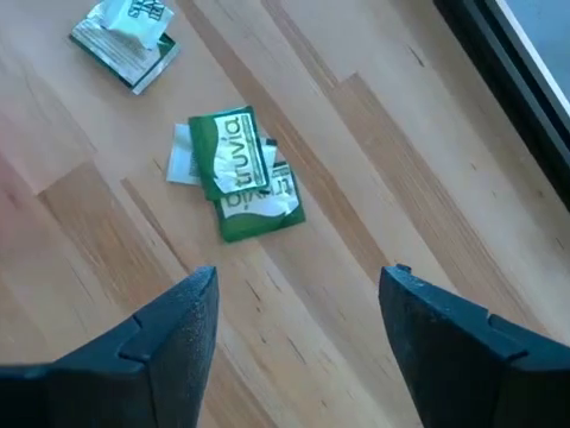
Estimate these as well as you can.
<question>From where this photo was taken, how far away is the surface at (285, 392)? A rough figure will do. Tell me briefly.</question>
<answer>Looks like 24 centimeters.</answer>
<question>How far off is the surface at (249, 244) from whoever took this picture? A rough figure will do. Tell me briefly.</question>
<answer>Maybe 24 centimeters.</answer>
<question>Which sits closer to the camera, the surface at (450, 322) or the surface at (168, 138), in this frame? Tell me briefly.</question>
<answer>Pretty sure it's the surface at (450, 322).</answer>
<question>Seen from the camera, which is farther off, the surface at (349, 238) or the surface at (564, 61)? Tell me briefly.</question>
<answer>That's the surface at (564, 61).</answer>
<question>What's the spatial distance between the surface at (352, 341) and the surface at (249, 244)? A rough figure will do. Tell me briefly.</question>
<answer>The distance is about 9 centimeters.</answer>
